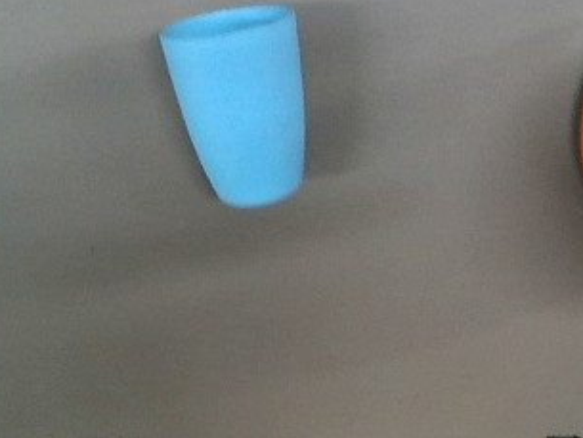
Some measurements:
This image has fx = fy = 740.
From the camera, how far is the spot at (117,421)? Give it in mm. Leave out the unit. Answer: 567
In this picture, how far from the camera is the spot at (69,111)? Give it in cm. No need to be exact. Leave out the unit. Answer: 48
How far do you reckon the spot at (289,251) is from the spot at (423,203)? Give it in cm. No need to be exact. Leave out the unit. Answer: 10
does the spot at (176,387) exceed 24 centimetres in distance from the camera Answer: yes
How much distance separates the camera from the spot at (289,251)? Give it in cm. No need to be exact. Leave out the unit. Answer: 51
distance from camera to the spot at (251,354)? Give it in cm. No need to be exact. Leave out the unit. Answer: 54
